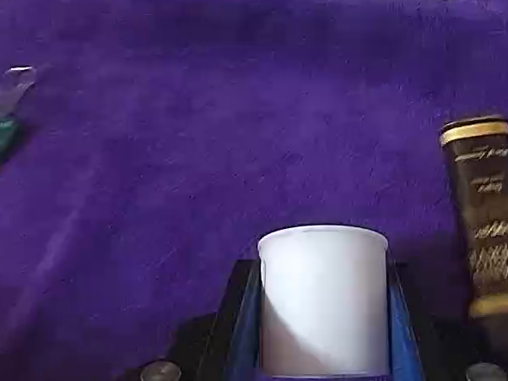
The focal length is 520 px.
Tell me the width of the small white cap near (321, 296) in the real world. -> about 2.7 centimetres
Depth estimate for the small white cap near (321, 296), please. -> about 10.2 centimetres
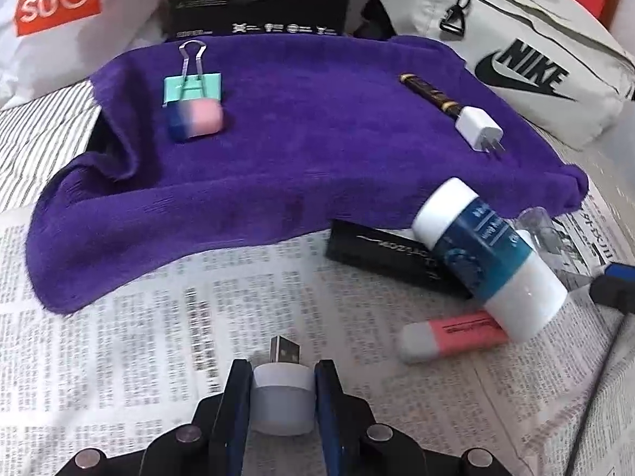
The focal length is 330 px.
Tell me the width of the small white USB plug light near (281, 399) in the real world. -> about 2.0 centimetres
Depth estimate for the black box near (389, 255), please. -> about 15.3 centimetres
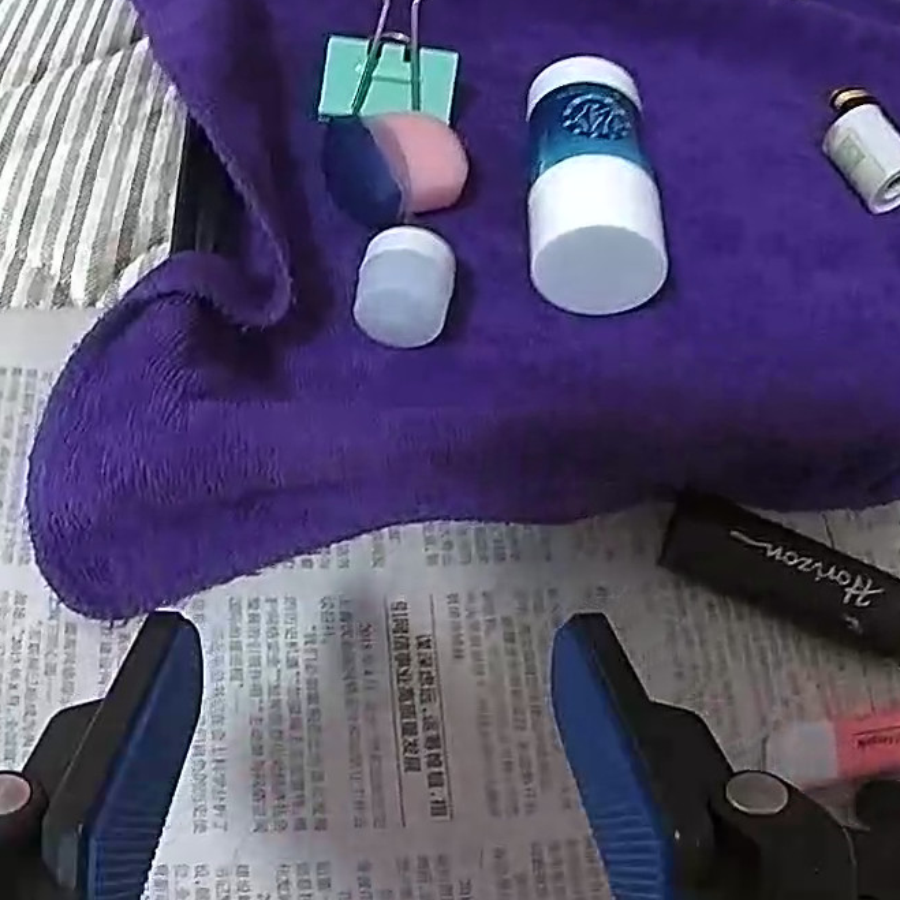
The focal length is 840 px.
Depth estimate for the small white cap near (404, 286), please. -> about 19.8 centimetres
